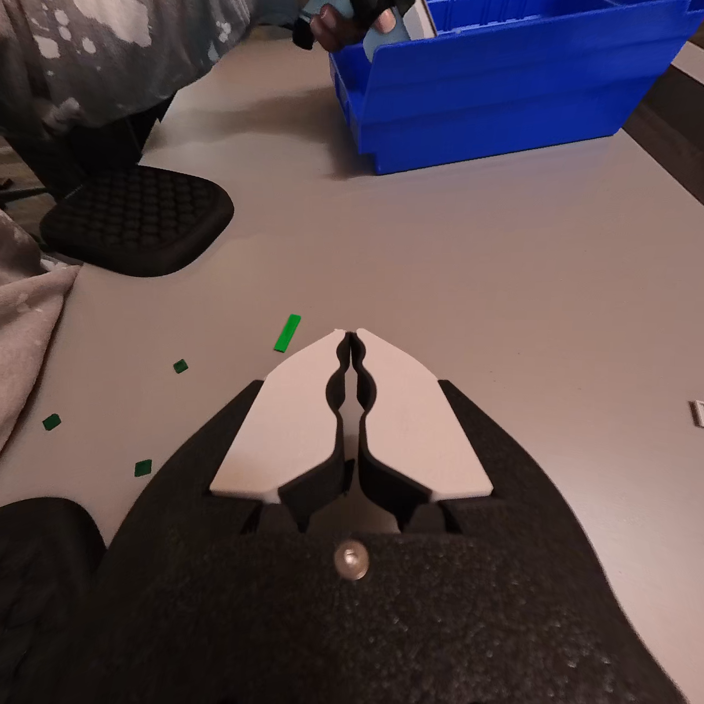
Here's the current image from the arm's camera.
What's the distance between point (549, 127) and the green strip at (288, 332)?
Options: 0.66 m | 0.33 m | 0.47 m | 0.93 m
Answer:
0.33 m
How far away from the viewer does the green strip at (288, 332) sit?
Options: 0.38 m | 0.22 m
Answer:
0.22 m
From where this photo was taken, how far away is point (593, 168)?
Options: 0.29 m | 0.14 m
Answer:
0.29 m
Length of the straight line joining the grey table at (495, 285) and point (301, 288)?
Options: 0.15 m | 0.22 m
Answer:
0.15 m
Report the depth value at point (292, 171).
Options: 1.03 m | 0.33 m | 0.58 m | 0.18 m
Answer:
0.33 m
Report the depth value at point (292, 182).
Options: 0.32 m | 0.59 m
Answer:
0.32 m
